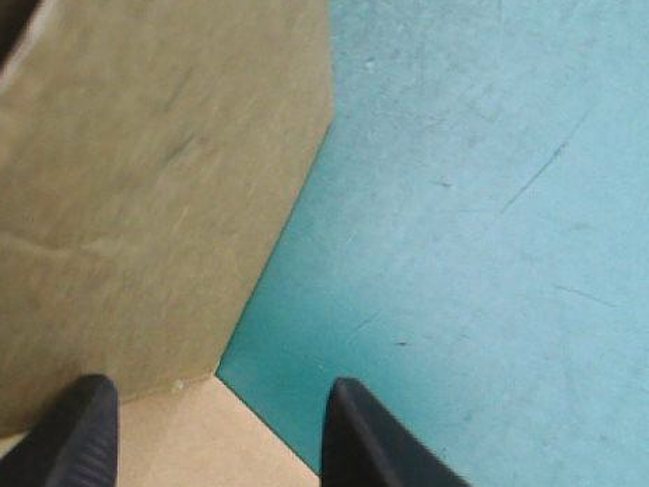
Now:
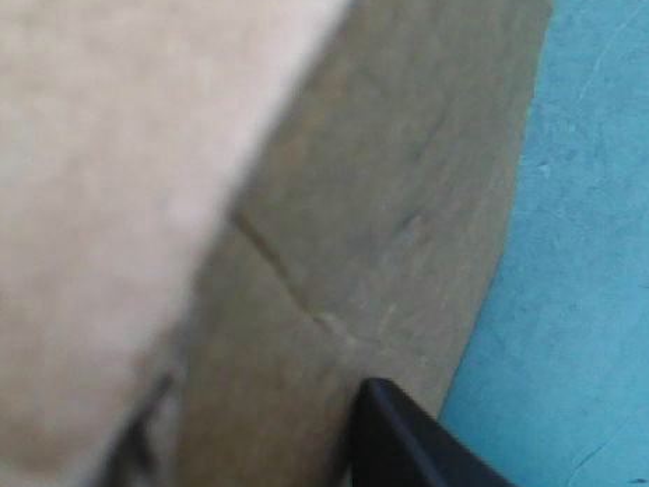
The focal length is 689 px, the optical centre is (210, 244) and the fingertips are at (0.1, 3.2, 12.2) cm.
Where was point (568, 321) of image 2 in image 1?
[368, 206]
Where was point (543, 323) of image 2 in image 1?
[346, 207]
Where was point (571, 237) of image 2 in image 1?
[382, 132]
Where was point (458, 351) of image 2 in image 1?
[280, 217]
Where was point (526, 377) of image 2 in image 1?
[325, 251]
